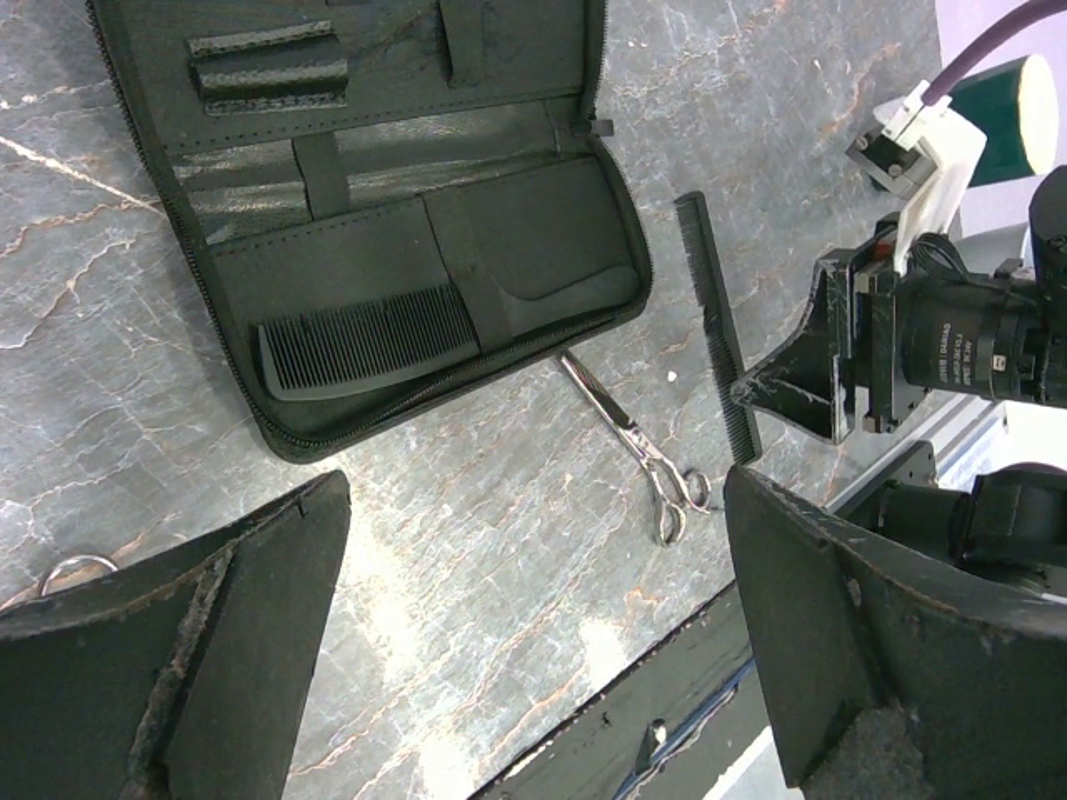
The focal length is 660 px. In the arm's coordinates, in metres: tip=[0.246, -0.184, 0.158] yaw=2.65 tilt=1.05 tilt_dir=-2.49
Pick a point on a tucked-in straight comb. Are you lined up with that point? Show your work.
Tucked-in straight comb: at (330, 354)
Going straight down, the gripper lands at: (333, 456)
Offset right in the image ≈ -0.003 m
Offset up in the image ≈ 0.042 m
Image right, in the arm's axes = (cos(yaw), sin(yaw)) = (cos(2.65), sin(2.65)) = (-0.882, 0.472)
Image up, in the arm's axes = (-sin(yaw), cos(yaw)) = (-0.472, -0.882)
Move = offset right * image right + offset up * image up = -0.003 * (-0.882, 0.472) + 0.042 * (-0.472, -0.882) = (-0.017, -0.038) m
Goal = tip + move = (0.246, -0.184) + (-0.017, -0.038) = (0.229, -0.222) m
Length of the move = sqrt((-0.017)^2 + (-0.038)^2) = 0.042 m
Lined up (within 0.02 m)? 0.042 >= 0.02, so no
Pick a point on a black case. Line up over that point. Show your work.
Black case: at (390, 184)
Going straight down, the gripper lands at: (333, 456)
Offset right in the image ≈ 0.023 m
Offset up in the image ≈ 0.116 m
Image right, in the arm's axes = (cos(yaw), sin(yaw)) = (cos(2.65), sin(2.65)) = (-0.882, 0.472)
Image up, in the arm's axes = (-sin(yaw), cos(yaw)) = (-0.472, -0.882)
Move = offset right * image right + offset up * image up = 0.023 * (-0.882, 0.472) + 0.116 * (-0.472, -0.882) = (-0.075, -0.091) m
Goal = tip + move = (0.246, -0.184) + (-0.075, -0.091) = (0.171, -0.275) m
Length of the move = sqrt((-0.075)^2 + (-0.091)^2) = 0.118 m
Lined up before the move (within 0.02 m)? 0.118 >= 0.02, so no
